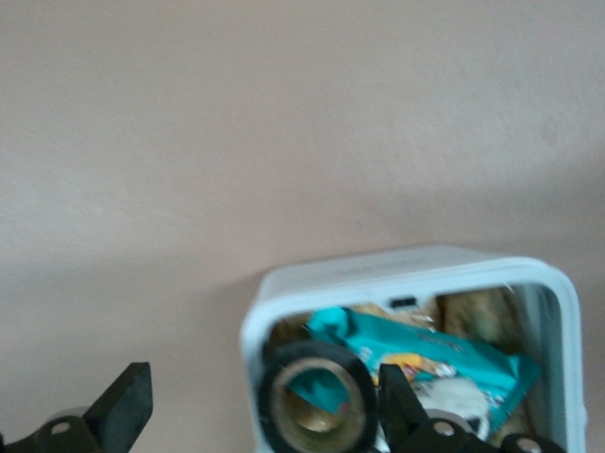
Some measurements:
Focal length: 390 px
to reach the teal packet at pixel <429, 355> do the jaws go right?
yes
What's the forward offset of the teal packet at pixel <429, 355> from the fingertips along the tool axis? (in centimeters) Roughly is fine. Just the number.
2
